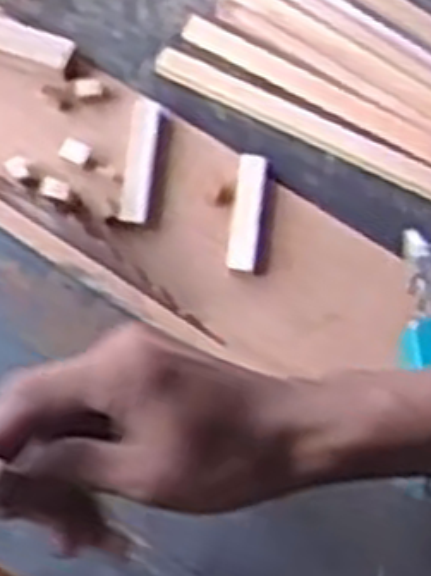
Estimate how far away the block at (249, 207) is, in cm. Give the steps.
Edges: (254, 154), (240, 274)
Actual size ≈ 7.7 cm
Size in the image = √((254 - 240)² + (274 - 154)²) = 121 px
Focal length ≈ 1270 px
Distance = focal length · actual size / size in the image = 1270 · 7.7 / 121 = 80.8 cm
